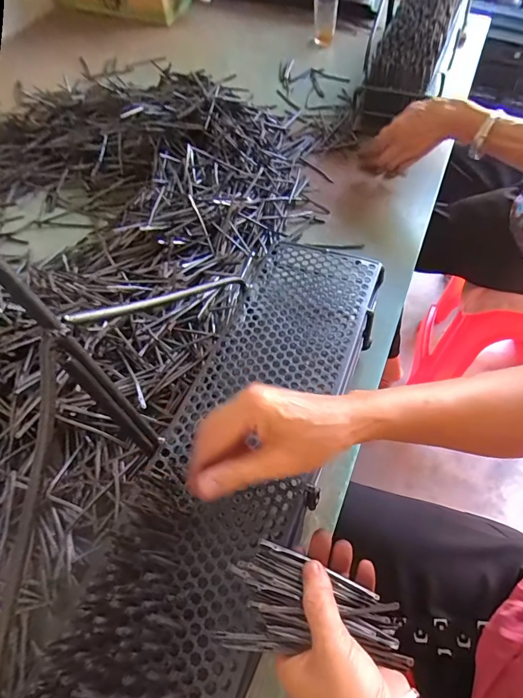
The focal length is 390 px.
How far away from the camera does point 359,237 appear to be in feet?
2.309

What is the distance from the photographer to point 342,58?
1.124 m

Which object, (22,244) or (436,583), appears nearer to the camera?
(436,583)

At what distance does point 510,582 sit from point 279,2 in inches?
59.83

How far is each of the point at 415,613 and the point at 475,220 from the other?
25.79 inches

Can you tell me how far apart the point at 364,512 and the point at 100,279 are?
1.447ft

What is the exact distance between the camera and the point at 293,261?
20.01 inches

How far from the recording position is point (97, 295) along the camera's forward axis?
0.524 meters

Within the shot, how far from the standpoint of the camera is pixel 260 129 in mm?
764

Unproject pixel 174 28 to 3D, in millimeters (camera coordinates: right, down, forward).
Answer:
(-210, -816, 1188)

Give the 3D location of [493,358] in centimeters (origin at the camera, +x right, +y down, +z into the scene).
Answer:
(80.7, 4.0, 128.1)

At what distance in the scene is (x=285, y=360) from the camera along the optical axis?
19.90 inches

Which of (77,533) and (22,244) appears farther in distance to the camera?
(22,244)

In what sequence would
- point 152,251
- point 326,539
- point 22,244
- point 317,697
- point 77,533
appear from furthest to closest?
point 22,244, point 152,251, point 77,533, point 326,539, point 317,697

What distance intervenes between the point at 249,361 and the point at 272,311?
8.0 centimetres

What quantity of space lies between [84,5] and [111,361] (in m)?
1.210

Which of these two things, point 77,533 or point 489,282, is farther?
point 489,282

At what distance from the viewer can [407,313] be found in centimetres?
134.3

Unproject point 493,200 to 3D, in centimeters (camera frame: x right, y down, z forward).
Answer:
(42.8, -26.5, 71.4)

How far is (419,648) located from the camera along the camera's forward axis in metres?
0.336

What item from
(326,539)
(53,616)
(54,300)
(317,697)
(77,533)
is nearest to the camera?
(317,697)

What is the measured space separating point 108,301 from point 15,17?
1.254 meters

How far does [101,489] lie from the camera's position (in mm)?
414
